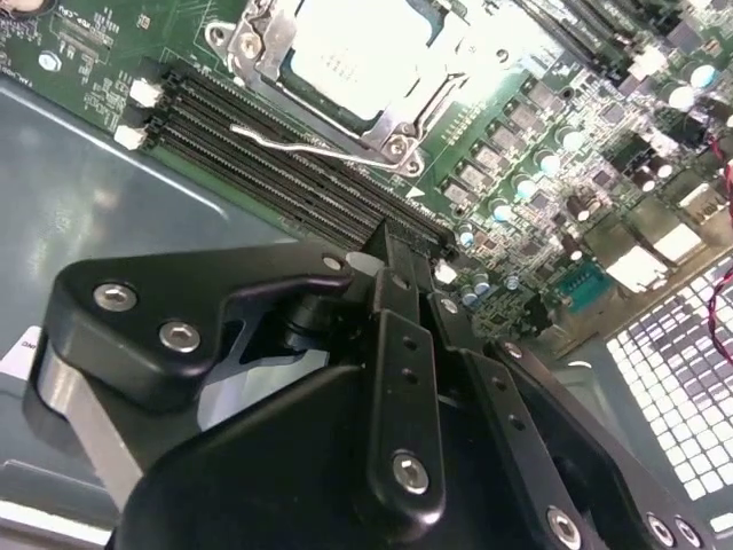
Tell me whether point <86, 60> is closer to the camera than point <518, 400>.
No.

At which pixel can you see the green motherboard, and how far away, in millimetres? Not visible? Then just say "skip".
<538, 150>, 198 millimetres

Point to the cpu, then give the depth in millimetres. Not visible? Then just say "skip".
<349, 52>, 170 millimetres

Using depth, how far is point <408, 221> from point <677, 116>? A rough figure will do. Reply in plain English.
approx 121 millimetres

